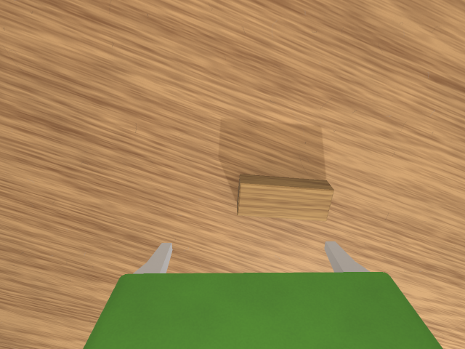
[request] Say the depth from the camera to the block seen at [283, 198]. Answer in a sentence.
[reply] The block seen at [283, 198] is at a depth of 0.265 metres.
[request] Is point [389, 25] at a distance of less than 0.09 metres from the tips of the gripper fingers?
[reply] No.
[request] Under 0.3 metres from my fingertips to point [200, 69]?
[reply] Yes.
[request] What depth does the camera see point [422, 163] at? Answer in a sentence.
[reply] The z-distance from the camera to point [422, 163] is 0.278 metres.
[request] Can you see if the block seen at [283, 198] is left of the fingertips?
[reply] No.
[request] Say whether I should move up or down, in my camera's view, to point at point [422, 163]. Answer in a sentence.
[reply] As shown by the wrist cam, the gripper reaches point [422, 163] in aim by moving up.
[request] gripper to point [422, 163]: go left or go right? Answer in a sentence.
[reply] Horizontally, point [422, 163] is offset from the gripper to the right.
